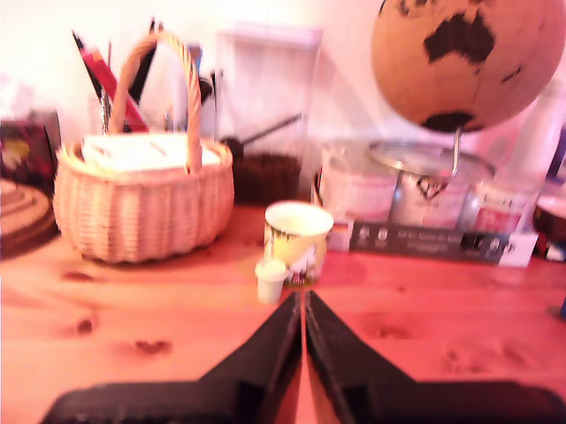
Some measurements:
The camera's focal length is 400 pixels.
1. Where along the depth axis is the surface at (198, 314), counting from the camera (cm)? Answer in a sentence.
The camera is separated from the surface at (198, 314) by 41.6 centimeters.
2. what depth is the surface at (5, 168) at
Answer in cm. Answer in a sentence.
The z-distance from the camera to the surface at (5, 168) is 58.1 centimeters.
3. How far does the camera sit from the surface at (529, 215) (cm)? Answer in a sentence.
The surface at (529, 215) has a depth from the camera of 56.5 centimeters.
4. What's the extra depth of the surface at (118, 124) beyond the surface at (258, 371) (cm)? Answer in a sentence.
Along the optical axis, the surface at (118, 124) is offset behind the surface at (258, 371) by 47.5 centimeters.
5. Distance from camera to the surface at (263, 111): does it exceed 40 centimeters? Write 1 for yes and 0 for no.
1
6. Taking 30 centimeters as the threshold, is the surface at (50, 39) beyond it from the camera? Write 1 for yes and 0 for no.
1
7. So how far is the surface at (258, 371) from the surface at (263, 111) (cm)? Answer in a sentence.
In the real scene, the surface at (258, 371) and the surface at (263, 111) are separated by 67.3 centimeters, point to point.
